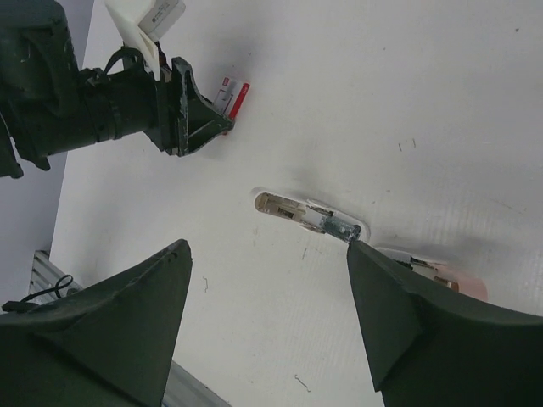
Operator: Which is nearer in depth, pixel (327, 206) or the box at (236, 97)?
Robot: Pixel (327, 206) is the nearer one.
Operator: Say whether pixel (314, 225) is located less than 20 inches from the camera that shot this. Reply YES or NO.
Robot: YES
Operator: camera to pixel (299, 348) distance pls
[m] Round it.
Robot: 0.33 meters.
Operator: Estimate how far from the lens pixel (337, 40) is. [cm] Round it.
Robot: Depth: 33 centimeters.
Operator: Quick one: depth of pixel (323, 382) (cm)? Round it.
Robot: Somewhere near 31 centimeters.
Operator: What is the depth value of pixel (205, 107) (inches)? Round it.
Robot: Roughly 14 inches from the viewpoint.
